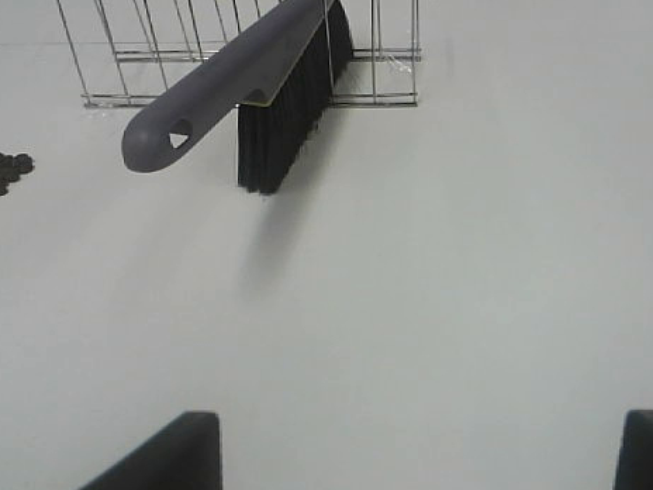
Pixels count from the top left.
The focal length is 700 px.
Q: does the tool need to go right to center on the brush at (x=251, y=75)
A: nope
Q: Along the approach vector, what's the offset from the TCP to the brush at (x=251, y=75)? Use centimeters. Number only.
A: 38.4
